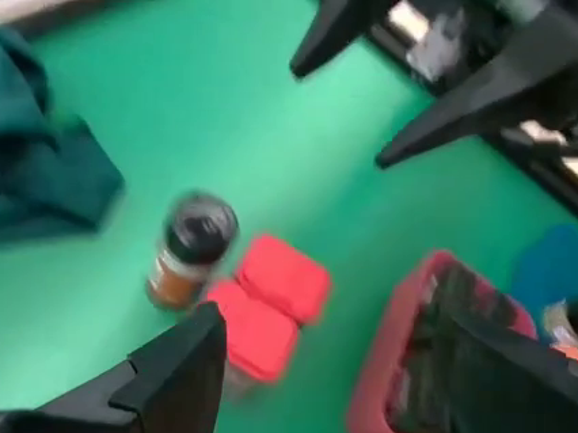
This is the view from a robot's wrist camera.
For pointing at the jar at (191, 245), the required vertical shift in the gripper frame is down.
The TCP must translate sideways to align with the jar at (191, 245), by 6.9 centimetres left.
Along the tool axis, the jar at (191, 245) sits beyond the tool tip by 15.6 centimetres.
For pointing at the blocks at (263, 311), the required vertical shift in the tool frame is down.
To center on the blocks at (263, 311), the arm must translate left.
